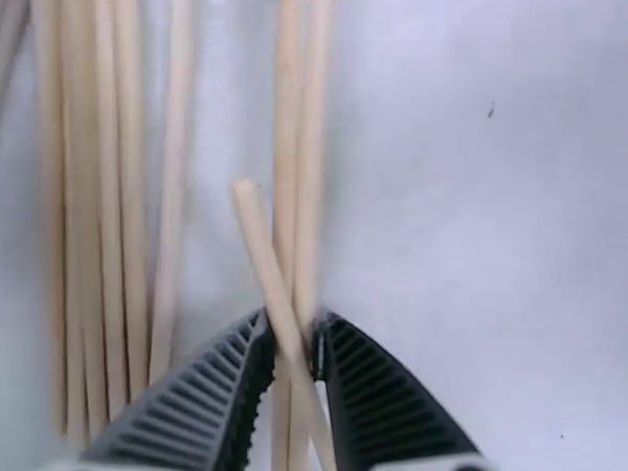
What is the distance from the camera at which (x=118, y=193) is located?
0.404ft

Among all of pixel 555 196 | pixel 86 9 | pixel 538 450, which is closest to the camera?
pixel 86 9

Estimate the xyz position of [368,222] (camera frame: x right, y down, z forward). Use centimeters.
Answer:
(1.5, -0.4, 13.2)

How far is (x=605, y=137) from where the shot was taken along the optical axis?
123mm

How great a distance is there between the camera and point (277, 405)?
13.5 centimetres

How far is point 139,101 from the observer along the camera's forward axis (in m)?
0.113

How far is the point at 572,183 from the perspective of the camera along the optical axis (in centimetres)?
12.8

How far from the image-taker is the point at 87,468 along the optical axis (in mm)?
74

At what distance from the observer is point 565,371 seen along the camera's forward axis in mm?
155

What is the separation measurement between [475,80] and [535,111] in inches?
0.69

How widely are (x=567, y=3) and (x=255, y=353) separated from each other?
0.108 m

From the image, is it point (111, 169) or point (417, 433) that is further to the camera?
point (111, 169)

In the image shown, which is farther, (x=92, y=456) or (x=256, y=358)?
(x=256, y=358)

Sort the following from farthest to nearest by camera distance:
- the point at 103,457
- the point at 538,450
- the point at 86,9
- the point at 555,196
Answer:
1. the point at 538,450
2. the point at 555,196
3. the point at 86,9
4. the point at 103,457

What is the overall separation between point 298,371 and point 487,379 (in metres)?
0.068

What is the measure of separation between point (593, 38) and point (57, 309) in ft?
0.513

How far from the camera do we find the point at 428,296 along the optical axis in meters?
0.142

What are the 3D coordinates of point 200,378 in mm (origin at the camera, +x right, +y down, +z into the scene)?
(-24, 30, 99)

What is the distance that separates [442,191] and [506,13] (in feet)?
0.145

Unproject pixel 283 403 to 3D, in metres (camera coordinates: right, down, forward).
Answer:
(-0.009, 0.048, 0.135)

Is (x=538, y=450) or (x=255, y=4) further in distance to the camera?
(x=538, y=450)

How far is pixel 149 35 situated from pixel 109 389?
0.101 metres

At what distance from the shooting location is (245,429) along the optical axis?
0.317 feet
